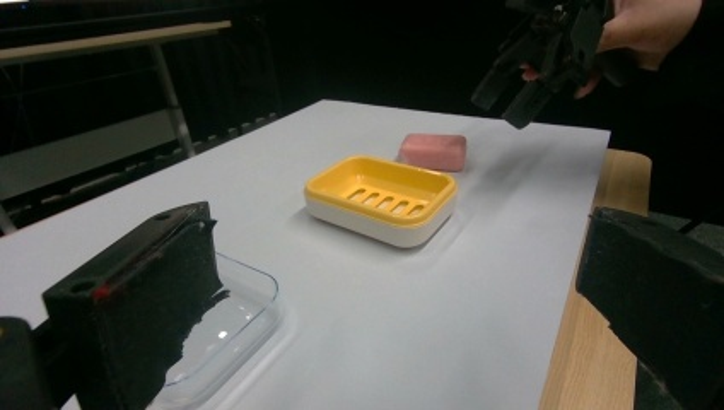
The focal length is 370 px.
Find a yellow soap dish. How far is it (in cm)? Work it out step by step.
Pixel: (385, 199)
Opposite edges: (308, 181), (447, 216)
Size in pixels = √((447 - 308)² + (216 - 181)²) = 143 px
Real size ≈ 13.5 cm
Distance from the camera = focal length × real size / size in pixels = 370 × 13.5 / 143 = 34.9 cm
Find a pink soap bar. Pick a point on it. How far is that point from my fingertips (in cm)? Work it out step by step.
Where the fingertips would meet: pixel (395, 226), depth ≈ 11.2 cm
Pink soap bar: pixel (432, 151), depth ≈ 43.0 cm
Forward = object depth - fingertip depth = 43.0 - 11.2 = 31.8 cm
Right of the fingertips ≈ 7.4 cm
Down from the fingertips ≈ -6.8 cm
Distance = √(forward² + right² + down²) = √(31.8² + 7.4² + (-6.8)²) = 33.4 cm
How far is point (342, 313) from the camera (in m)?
0.259
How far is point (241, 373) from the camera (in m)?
0.222
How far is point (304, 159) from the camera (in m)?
0.499
